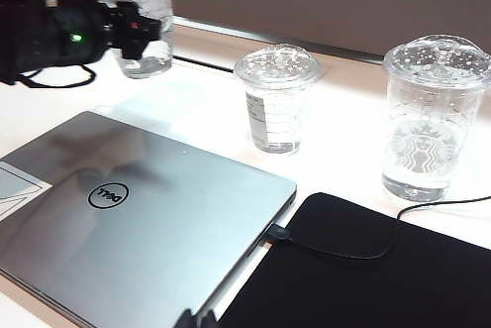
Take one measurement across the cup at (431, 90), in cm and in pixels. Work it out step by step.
Physical span ~ 16.1 cm
Edges: (386, 187), (456, 37)
Span in the image = sqrt((456 - 386)**2 + (187 - 37)**2) = 166 px
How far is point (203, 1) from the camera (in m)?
0.870
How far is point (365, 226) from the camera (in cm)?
43.5
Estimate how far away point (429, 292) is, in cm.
36.9
